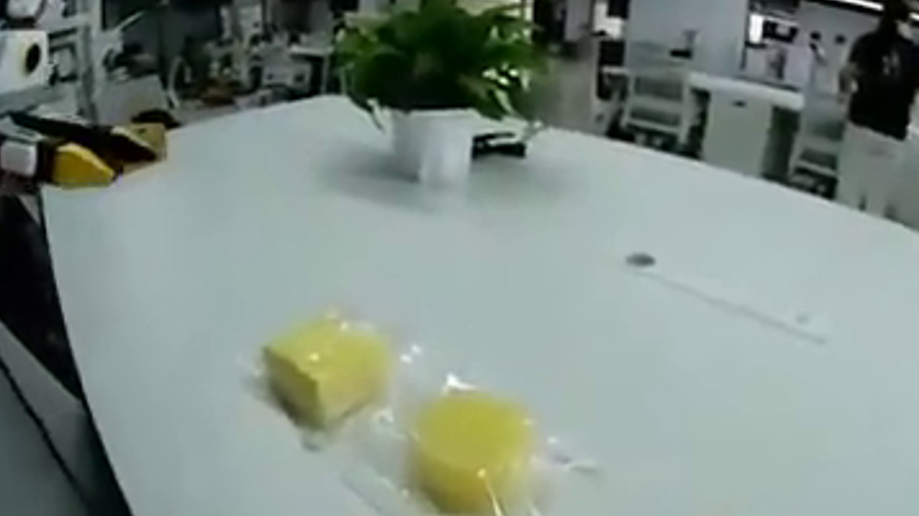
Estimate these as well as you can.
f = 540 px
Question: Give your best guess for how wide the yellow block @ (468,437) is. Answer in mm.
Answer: Best guess: 74 mm.

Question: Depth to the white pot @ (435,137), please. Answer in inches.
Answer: Roughly 33.9 in from the viewpoint.

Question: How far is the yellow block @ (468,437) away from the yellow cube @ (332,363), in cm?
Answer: That's roughly 12.8 cm.

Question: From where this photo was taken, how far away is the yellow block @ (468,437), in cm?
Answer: About 33.0 cm.

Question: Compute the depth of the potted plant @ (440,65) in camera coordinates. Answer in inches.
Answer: I'd estimate 30.6 in.

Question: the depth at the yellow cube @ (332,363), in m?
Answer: Maybe 0.383 m.

